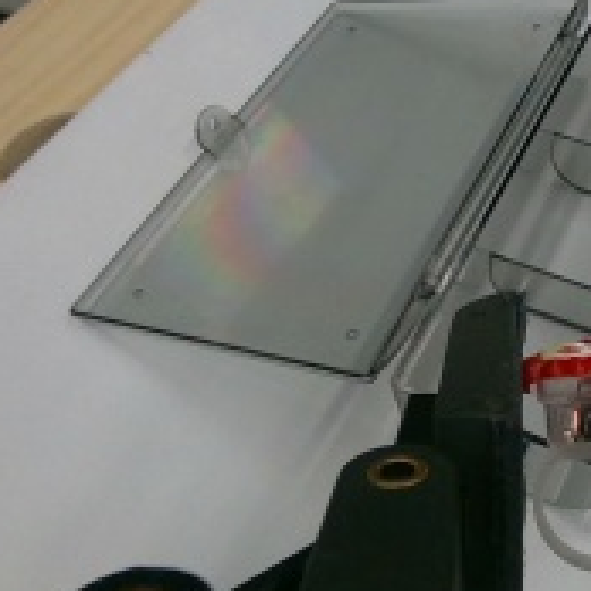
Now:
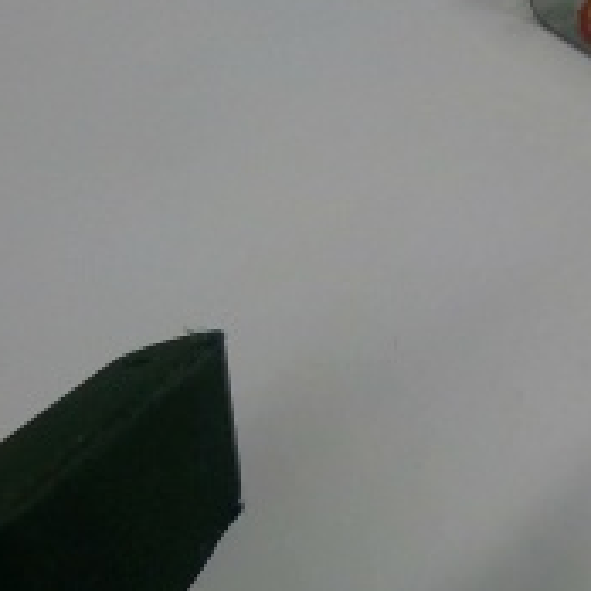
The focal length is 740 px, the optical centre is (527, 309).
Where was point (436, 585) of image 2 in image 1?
out of view
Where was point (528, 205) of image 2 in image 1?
out of view
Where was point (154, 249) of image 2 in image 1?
out of view
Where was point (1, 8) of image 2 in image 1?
out of view
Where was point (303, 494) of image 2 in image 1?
out of view
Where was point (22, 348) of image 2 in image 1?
out of view
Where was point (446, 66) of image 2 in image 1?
out of view
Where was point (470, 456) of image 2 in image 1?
out of view
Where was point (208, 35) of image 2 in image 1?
out of view
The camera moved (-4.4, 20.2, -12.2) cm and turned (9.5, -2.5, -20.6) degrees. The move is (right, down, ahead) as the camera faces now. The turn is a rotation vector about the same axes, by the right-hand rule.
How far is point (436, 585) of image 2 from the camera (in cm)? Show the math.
Same point in image 1: out of view, so can't triangulate
Depth ≈ 17.9 cm
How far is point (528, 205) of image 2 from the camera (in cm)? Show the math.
Same point in image 1: out of view, so can't triangulate
Depth ≈ 26.7 cm
